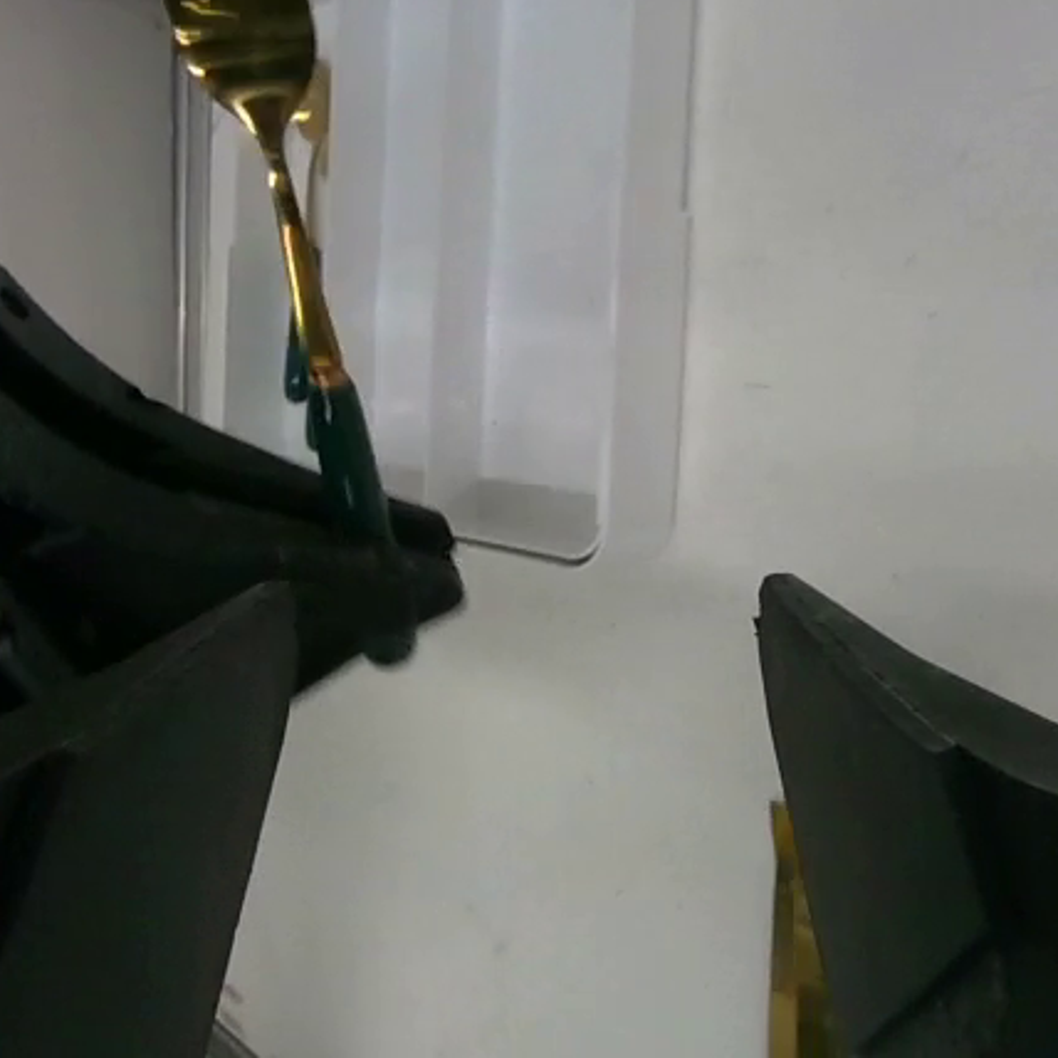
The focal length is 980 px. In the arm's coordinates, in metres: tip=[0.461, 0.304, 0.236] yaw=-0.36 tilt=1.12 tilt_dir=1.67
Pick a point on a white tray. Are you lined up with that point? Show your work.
White tray: at (503, 30)
Spot straight below the gripper: (991, 561)
Error right in the picture ≈ -0.190 m
Error up in the picture ≈ 0.229 m
Picture right, in the arm's axes = (cos(yaw), sin(yaw)) = (cos(-0.36), sin(-0.36)) = (0.936, -0.352)
Picture up, in the arm's axes = (-sin(yaw), cos(yaw)) = (0.352, 0.936)
Move = error right · picture right + error up · picture up = -0.190 · (0.936, -0.352) + 0.229 · (0.352, 0.936) = (-0.097, 0.281) m
Goal = tip + move = (0.461, 0.304) + (-0.097, 0.281) = (0.364, 0.585) m
Length of the move = √((-0.097)² + 0.281²) = 0.297 m
Lined up (within 0.02 m)? 0.297 ≥ 0.02, so no
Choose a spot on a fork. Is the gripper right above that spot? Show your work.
Fork: at (245, 43)
Spot straight below the gripper: (991, 561)
Error right in the picture ≈ -0.073 m
Error up in the picture ≈ 0.111 m
Picture right, in the arm's axes = (cos(yaw), sin(yaw)) = (cos(-0.36), sin(-0.36)) = (0.936, -0.352)
Picture up, in the arm's axes = (-sin(yaw), cos(yaw)) = (0.352, 0.936)
Move = error right · picture right + error up · picture up = -0.073 · (0.936, -0.352) + 0.111 · (0.352, 0.936) = (-0.029, 0.130) m
Goal = tip + move = (0.461, 0.304) + (-0.029, 0.130) = (0.432, 0.434) m
Length of the move = √((-0.029)² + 0.130²) = 0.133 m
Lined up (within 0.02 m)? 0.133 ≥ 0.02, so no
